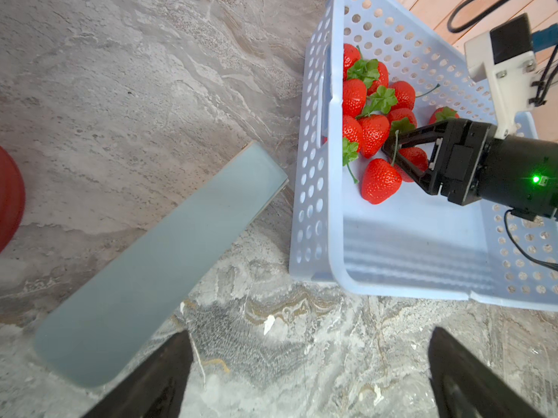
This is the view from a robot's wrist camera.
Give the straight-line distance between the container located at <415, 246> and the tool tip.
22.8 cm.
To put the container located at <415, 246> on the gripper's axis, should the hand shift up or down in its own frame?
Down.
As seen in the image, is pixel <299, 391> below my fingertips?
Yes.
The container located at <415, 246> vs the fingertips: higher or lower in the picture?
Higher.
